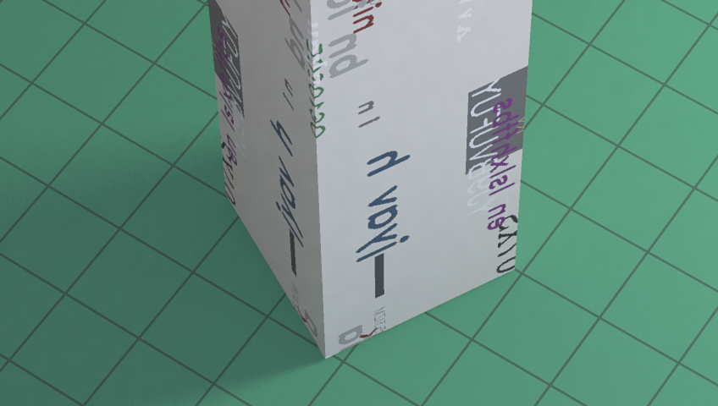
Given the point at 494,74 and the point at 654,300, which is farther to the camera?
the point at 654,300

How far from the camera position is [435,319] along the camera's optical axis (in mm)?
934

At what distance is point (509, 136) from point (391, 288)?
2.69 inches

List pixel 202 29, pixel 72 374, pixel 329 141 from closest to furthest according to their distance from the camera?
pixel 329 141 < pixel 72 374 < pixel 202 29

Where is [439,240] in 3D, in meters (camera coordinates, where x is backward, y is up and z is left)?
(-0.902, -0.011, -0.024)

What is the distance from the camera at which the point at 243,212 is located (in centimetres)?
94.6

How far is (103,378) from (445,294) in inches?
4.30

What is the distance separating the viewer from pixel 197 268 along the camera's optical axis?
3.099 ft

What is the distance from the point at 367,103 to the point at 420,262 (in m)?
0.101

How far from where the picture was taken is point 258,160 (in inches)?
35.23

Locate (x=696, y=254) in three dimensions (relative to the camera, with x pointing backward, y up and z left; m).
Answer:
(-0.945, -0.016, -0.107)

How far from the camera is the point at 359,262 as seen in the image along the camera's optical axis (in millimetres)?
888

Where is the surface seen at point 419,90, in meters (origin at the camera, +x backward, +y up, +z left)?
(-0.827, 0.031, -0.017)

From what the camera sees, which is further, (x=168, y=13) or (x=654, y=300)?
(x=168, y=13)

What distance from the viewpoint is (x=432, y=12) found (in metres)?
0.798

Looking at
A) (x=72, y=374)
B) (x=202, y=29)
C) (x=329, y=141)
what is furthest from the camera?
(x=202, y=29)

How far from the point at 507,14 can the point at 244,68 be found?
0.284 ft

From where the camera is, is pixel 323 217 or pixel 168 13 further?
pixel 168 13

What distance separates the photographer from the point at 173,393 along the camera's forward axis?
0.921m

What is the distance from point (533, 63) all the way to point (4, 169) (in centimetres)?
17.6

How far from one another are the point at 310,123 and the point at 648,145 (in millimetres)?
183

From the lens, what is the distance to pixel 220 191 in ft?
3.148

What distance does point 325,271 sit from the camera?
0.882 m
